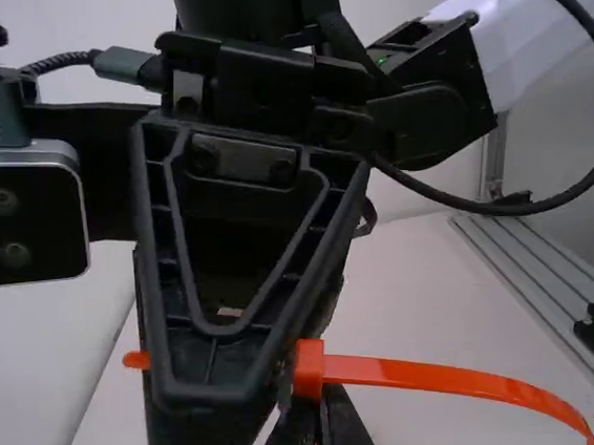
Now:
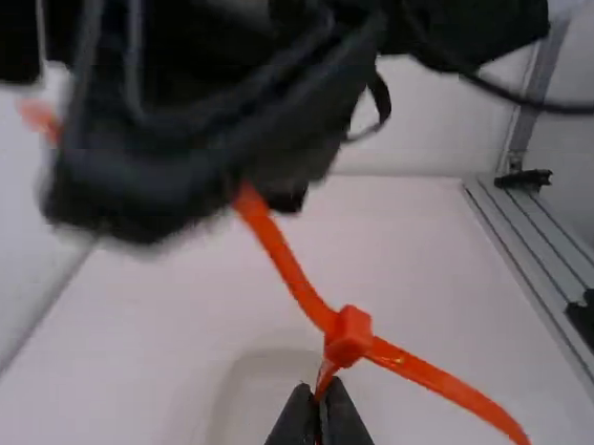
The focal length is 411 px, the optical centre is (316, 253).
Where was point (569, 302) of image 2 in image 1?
[575, 321]
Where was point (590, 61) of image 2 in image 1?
[540, 89]
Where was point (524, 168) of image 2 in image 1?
[504, 193]
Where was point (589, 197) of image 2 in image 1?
[573, 207]
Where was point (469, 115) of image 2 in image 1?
hidden
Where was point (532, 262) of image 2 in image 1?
[532, 286]
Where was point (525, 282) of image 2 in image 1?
[530, 308]
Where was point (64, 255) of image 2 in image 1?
[88, 366]
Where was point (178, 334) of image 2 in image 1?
hidden
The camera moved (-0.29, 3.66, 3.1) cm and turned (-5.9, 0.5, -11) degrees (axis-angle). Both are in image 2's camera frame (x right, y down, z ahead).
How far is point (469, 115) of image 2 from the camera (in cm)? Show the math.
Match in image 1: hidden, so can't triangulate
Depth by eye ≈ 82.0 cm
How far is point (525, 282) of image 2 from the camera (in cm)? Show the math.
Match in image 1: (530, 308)
Lens distortion: small
Without the rotation = (530, 308) rotated by (5.9, -0.5, 11) degrees = (513, 304)
Disparity in y = 304 − 282 = 22 px
Pixels from centre = 304 − 253 = 51 px
Depth = (focal length × move down − pixels from centre × move ahead) ÷ disparity = (411 × 3.66 − 51 × 3.1) ÷ 22 = (1504.26 − 158.1) ÷ 22 = 1346.16 ÷ 22 = 61.2 cm
